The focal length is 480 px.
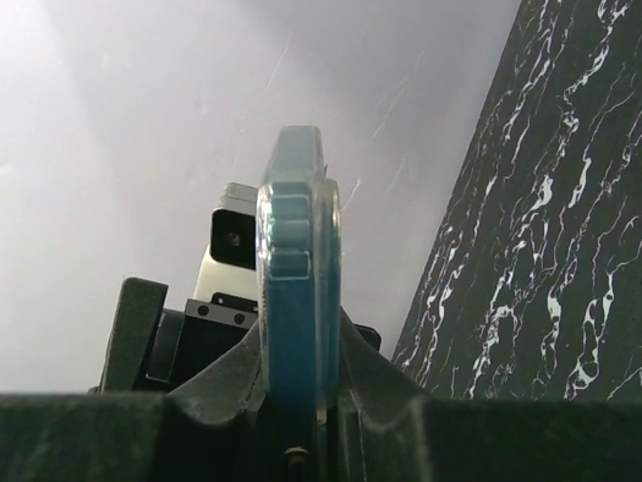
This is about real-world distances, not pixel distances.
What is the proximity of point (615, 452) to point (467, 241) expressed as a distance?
0.662 m

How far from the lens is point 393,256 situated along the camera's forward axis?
816mm

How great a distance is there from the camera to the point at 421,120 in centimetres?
79.9

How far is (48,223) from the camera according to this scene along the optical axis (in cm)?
72.5

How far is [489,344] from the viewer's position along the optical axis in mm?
539

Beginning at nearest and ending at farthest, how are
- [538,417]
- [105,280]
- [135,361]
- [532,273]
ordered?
[538,417] → [135,361] → [532,273] → [105,280]

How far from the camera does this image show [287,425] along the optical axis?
0.083m

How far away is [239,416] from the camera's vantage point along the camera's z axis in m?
0.064

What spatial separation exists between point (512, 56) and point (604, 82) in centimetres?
24.6

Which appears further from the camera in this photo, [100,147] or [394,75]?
[394,75]

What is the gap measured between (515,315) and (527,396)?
0.092m

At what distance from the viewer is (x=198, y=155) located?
2.461ft

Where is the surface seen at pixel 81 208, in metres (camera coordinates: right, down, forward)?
(-0.371, -0.050, 0.731)

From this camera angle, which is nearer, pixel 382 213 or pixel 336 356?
pixel 336 356

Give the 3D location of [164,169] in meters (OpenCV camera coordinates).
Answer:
(-0.244, -0.111, 0.744)

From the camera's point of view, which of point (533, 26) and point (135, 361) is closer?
point (135, 361)

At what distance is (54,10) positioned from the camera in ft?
2.278

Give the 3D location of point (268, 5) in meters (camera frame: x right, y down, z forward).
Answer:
(-0.081, -0.363, 0.742)

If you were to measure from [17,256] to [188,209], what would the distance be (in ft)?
0.890

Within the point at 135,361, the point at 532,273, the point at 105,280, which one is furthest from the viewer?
the point at 105,280

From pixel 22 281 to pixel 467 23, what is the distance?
2.700 ft

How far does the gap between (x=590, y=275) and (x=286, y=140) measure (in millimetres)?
409

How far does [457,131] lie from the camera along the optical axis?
810 millimetres
